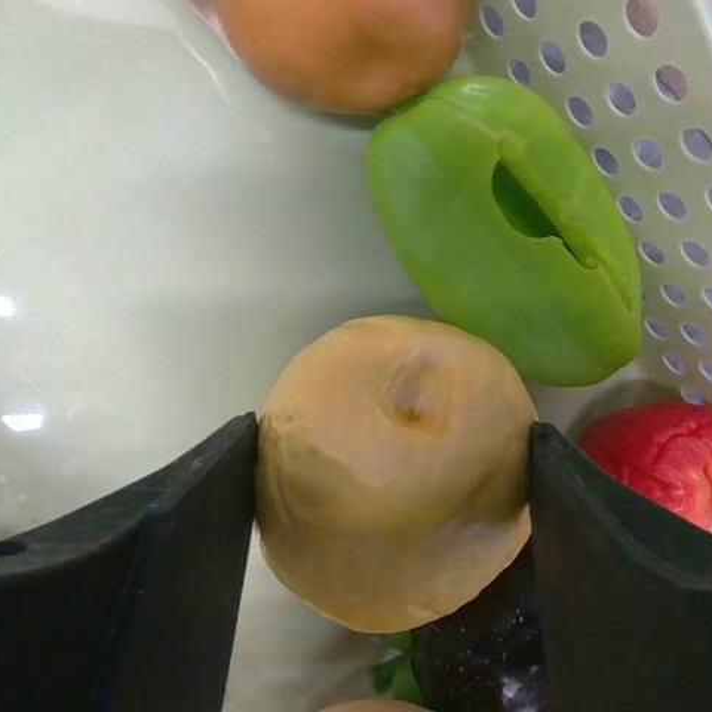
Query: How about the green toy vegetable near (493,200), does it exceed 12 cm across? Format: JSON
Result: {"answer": false}
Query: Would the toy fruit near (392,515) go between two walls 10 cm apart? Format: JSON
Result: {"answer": true}
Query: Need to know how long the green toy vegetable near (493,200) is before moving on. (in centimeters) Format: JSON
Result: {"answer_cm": 9.0}
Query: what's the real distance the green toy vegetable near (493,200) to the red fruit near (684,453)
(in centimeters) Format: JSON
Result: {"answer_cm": 8.5}
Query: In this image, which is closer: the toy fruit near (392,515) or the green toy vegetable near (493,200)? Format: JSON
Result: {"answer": "toy fruit"}
